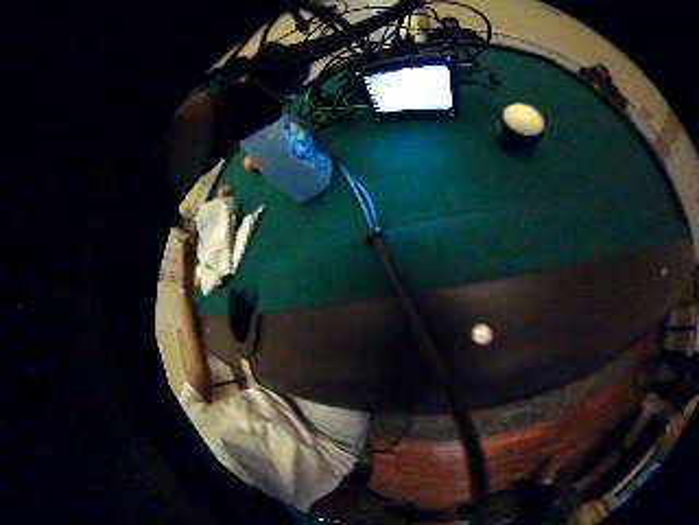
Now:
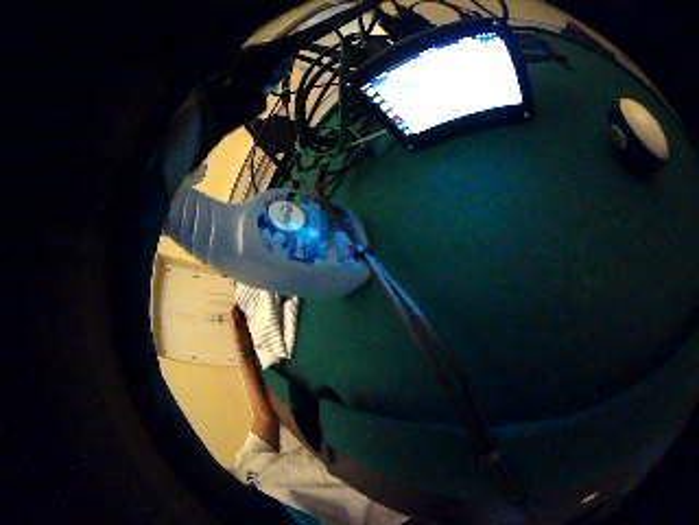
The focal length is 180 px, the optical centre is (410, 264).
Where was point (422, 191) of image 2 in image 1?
[374, 146]
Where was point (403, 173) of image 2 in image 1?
[365, 135]
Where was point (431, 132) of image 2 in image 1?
[390, 114]
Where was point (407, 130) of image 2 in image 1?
[378, 109]
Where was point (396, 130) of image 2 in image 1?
[372, 107]
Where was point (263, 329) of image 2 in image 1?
[215, 245]
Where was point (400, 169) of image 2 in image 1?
[365, 132]
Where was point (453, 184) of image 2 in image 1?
[393, 145]
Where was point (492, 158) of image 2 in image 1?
[422, 136]
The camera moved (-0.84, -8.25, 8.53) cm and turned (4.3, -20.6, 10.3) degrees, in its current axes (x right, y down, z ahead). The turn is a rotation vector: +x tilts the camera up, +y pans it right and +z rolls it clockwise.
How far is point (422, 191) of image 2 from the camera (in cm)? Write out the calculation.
Same point in image 1: (374, 146)
Lens distortion: too large to triangulate
Estimated depth ≈ 15.9 cm
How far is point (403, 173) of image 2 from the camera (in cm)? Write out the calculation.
Same point in image 1: (365, 135)
Lens distortion: too large to triangulate
Estimated depth ≈ 17.9 cm
